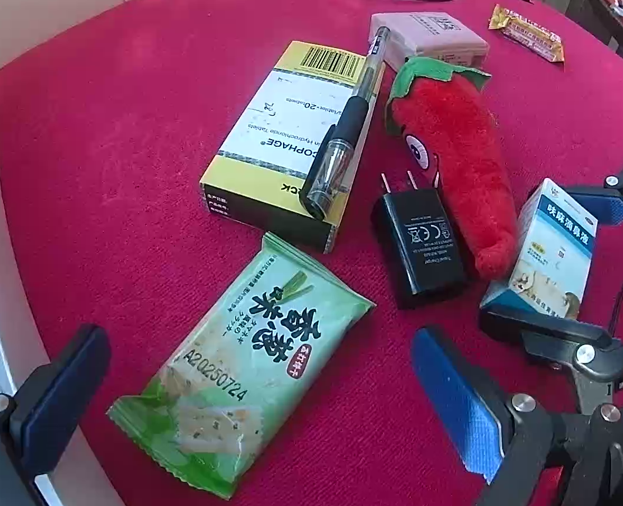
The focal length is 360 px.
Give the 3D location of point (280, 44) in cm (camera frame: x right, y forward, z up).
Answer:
(-1.7, 21.8, 14.3)

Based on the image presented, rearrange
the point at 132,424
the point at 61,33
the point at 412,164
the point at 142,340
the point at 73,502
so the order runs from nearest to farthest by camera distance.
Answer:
the point at 73,502 → the point at 132,424 → the point at 142,340 → the point at 412,164 → the point at 61,33

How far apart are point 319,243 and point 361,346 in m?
0.04

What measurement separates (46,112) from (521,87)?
1.127 ft

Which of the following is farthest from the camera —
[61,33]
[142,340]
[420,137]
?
[61,33]

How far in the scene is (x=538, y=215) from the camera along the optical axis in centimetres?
13.3

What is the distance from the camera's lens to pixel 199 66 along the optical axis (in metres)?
0.20

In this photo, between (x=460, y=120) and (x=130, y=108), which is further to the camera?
(x=130, y=108)

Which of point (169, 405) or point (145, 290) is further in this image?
point (145, 290)

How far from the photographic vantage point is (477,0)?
0.30 m

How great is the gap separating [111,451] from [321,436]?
0.08 meters

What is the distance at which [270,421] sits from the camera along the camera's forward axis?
10.8cm

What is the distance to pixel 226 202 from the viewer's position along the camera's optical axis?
13.8 cm

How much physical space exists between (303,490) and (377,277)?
8.6 cm

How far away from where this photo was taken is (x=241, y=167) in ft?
0.45

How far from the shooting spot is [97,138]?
0.17 meters

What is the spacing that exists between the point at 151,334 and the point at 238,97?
137 millimetres

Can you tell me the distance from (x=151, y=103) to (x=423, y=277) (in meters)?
0.17

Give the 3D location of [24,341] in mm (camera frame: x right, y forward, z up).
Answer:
(-100, 96, -35)

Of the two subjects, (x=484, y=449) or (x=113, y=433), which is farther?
(x=113, y=433)

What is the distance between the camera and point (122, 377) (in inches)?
4.57

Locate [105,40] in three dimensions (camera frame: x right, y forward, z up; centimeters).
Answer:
(-16.2, 22.0, 17.0)

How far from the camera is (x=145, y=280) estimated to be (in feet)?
0.44
